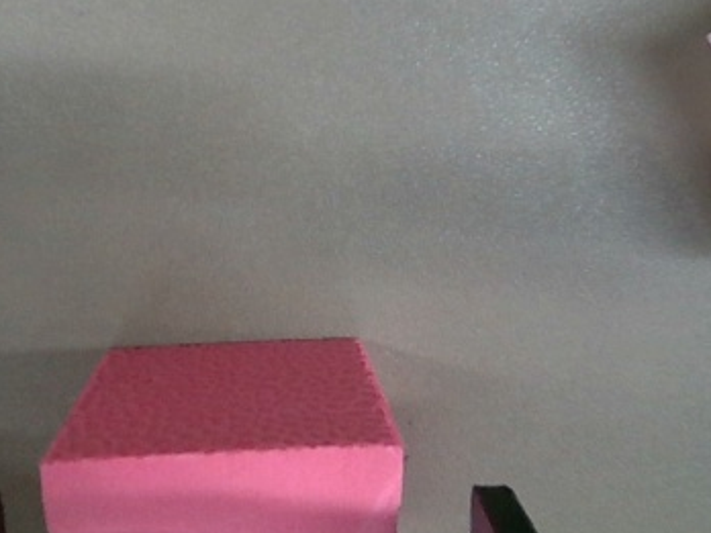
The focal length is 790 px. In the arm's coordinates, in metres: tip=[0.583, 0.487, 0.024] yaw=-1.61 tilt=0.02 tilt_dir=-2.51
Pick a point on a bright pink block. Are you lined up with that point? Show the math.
Bright pink block: at (219, 478)
Where the gripper would land: (238, 503)
Gap right in the image ≈ -0.001 m
Gap up in the image ≈ 0.022 m
Image right, in the arm's axes = (cos(yaw), sin(yaw)) = (cos(-1.61), sin(-1.61)) = (-0.039, -0.999)
Image up, in the arm's axes = (-sin(yaw), cos(yaw)) = (0.999, -0.039)
Move = gap right × image right + gap up × image up = -0.001 × (-0.039, -0.999) + 0.022 × (0.999, -0.039) = (0.022, 0.000) m
Goal = tip + move = (0.583, 0.487) + (0.022, 0.000) = (0.605, 0.487) m
Length of the move = √(0.022² + 0.000²) = 0.022 m
Lined up (within 0.02 m)? 0.022 ≥ 0.02, so no
